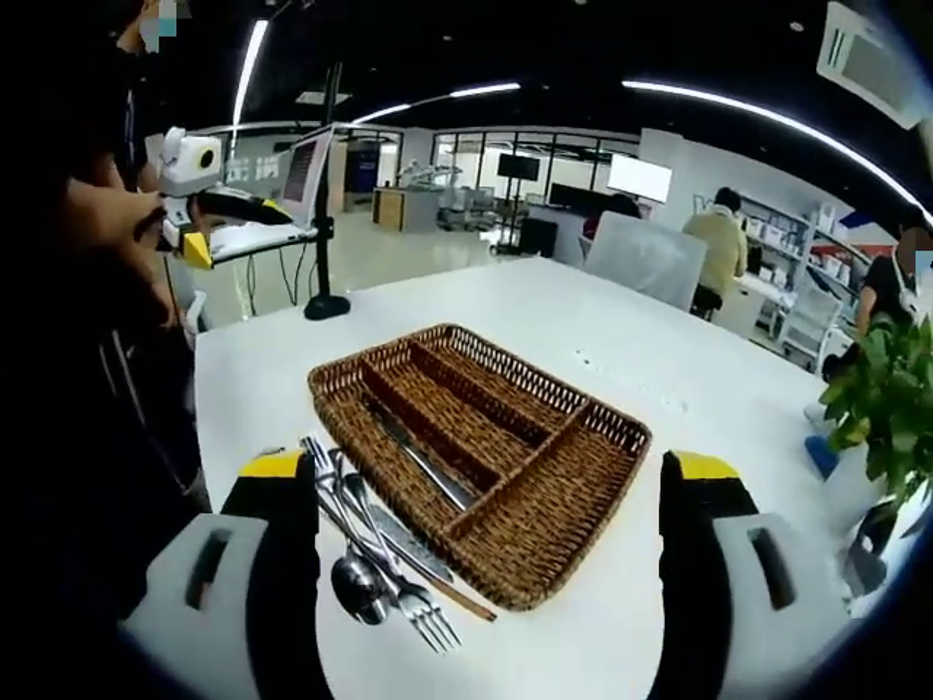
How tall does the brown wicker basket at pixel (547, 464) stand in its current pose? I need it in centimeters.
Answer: 4.7 centimeters.
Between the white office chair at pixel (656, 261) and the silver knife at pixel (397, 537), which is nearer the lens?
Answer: The silver knife.
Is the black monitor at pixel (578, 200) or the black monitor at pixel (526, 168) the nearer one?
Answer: The black monitor at pixel (526, 168).
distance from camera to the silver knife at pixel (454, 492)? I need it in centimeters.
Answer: 27.1 centimeters.
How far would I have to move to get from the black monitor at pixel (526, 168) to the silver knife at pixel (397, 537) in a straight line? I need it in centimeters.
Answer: 460.6 centimeters.
